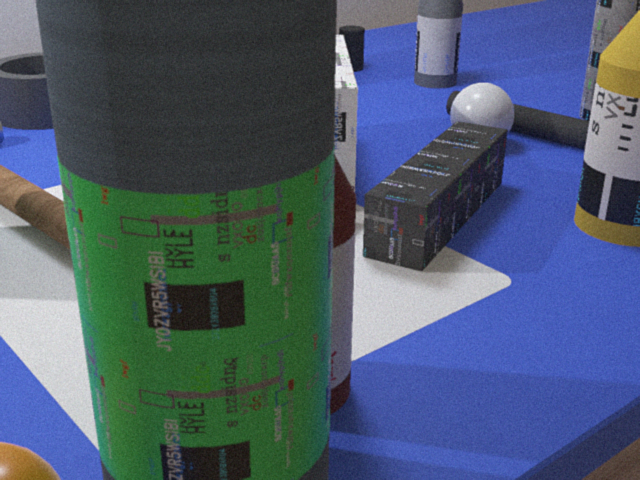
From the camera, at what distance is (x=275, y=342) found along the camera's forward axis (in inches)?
10.07

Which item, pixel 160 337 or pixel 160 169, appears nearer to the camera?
pixel 160 169

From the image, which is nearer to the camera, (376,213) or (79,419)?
(79,419)

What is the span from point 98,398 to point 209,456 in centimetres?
4.4

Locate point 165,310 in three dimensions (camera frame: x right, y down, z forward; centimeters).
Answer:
(-4.6, 2.1, 24.2)

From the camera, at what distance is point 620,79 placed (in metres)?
0.510

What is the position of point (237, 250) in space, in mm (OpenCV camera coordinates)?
(-24, 3, 236)

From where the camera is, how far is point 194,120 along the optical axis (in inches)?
8.49

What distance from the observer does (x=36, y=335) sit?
0.443m

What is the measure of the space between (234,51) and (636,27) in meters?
0.379

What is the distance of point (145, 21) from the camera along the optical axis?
0.670 feet

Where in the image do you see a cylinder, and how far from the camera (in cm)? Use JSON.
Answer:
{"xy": [354, 45], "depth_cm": 93.3}

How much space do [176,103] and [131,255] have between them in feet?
0.161

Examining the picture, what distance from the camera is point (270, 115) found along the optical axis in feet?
0.732

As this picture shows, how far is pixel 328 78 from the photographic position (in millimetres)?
241

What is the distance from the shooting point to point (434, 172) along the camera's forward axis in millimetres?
540

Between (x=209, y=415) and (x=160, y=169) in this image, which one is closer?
(x=160, y=169)

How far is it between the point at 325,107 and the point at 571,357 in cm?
24.9
